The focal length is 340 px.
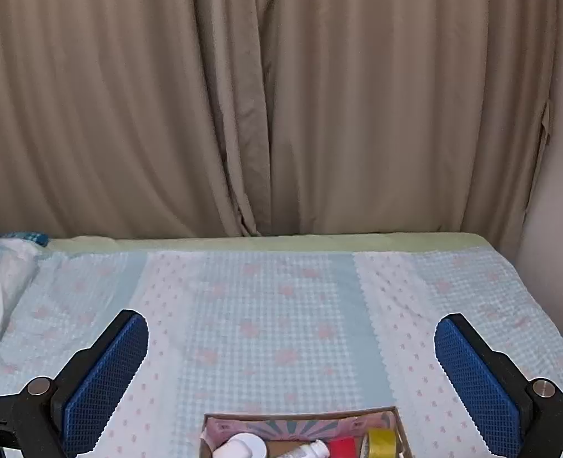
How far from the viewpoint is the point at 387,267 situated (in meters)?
0.885

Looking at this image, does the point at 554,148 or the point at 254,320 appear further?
the point at 554,148

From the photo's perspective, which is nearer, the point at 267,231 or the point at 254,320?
the point at 254,320

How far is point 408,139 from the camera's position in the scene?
3.007 feet

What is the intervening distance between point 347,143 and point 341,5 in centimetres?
38.6

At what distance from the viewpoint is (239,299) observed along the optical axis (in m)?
0.768

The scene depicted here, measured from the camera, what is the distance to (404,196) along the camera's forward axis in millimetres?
1004

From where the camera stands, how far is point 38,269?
2.619 feet

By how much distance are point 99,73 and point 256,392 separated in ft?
2.841

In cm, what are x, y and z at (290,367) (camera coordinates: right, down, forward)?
(1.5, 26.0, 61.0)

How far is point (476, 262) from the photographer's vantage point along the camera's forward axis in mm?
911

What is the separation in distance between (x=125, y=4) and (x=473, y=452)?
1.233 meters

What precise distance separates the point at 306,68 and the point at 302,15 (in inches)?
5.80

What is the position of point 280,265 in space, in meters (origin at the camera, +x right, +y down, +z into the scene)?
(-0.002, 0.094, 0.884)

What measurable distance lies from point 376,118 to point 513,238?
0.694 metres

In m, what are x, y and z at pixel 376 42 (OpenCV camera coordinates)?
(0.250, -0.497, 0.795)

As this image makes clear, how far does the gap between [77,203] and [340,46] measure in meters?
0.887

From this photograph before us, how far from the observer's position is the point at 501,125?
0.907 m

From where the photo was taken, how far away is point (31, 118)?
2.635ft

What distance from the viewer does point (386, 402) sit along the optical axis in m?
0.531

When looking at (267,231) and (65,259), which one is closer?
(65,259)
